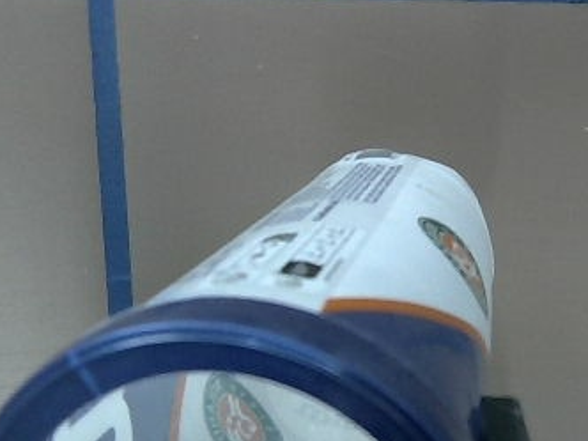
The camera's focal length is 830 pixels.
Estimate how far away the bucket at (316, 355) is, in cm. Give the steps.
True size ≈ 8.1 cm
Opposite edges: (0, 412), (477, 412)
Apparent size = 477 − 0 = 477 px
Distance = focal length × true size ÷ apparent size = 830 × 8.1 ÷ 477 = 14.1 cm
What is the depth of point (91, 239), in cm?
33.1
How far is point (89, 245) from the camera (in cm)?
33.1
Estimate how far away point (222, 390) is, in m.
0.189
